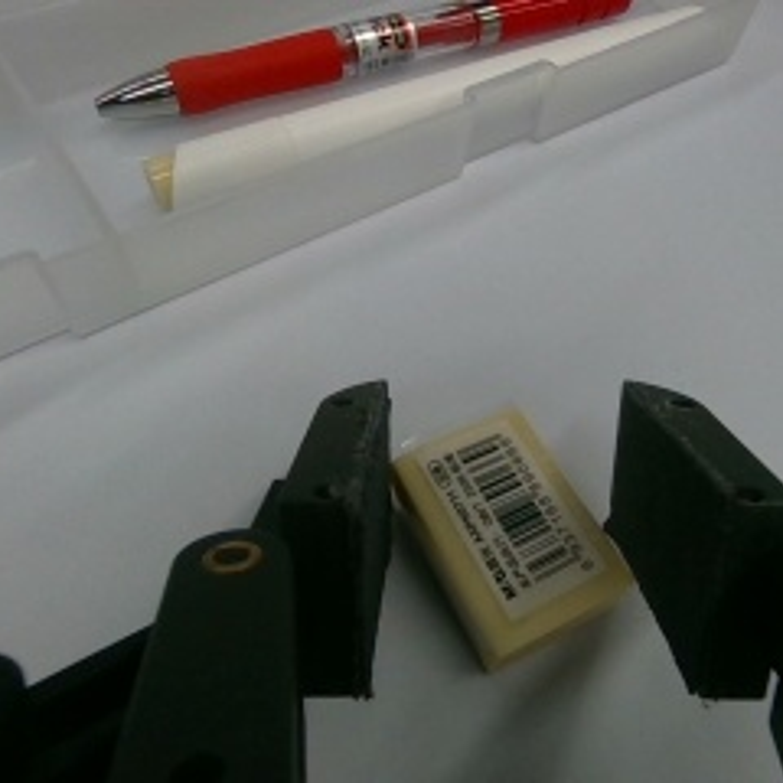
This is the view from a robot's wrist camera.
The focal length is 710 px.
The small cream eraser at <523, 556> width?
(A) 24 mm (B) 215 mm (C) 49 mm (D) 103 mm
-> A
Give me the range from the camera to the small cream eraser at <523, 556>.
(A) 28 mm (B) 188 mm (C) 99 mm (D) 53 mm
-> C
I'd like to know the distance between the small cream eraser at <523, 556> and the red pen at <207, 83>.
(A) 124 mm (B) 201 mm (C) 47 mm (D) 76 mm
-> A
